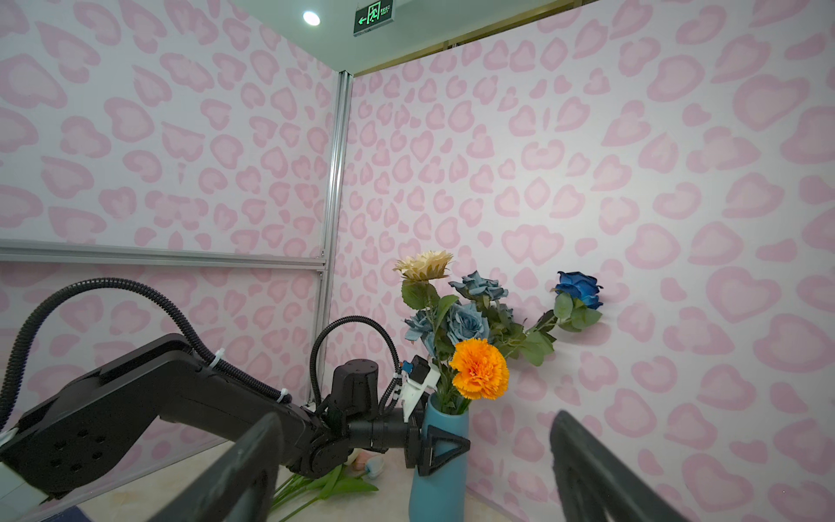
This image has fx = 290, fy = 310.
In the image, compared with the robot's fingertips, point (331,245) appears higher.
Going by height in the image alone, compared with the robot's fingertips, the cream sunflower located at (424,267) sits higher.
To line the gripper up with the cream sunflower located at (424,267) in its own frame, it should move 0.8 in to the right and 4.9 in down.
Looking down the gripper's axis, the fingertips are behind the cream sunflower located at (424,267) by 13.6 in.
